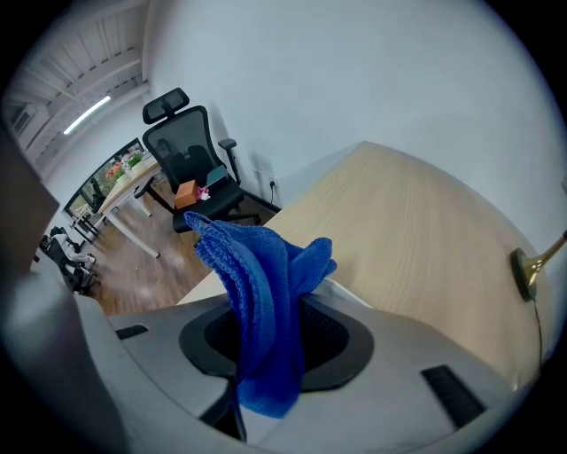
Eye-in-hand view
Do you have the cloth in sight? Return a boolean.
True
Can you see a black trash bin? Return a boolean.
False
